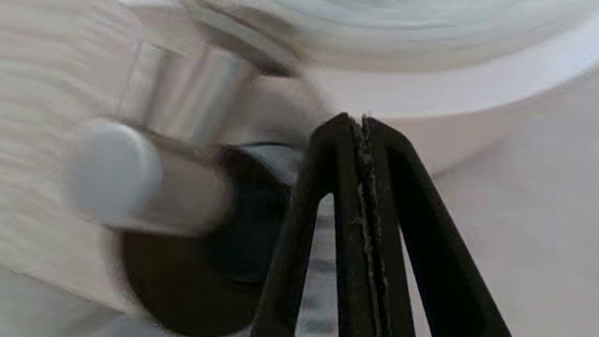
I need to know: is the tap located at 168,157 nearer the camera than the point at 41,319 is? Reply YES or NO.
YES.
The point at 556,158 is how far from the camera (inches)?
I'd estimate 15.7 inches.
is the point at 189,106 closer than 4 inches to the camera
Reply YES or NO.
NO.
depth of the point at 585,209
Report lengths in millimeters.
About 395 millimeters from the camera.
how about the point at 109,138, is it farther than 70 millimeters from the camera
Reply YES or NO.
YES.
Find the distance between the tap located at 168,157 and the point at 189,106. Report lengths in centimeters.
Somewhere around 2.0 centimeters.
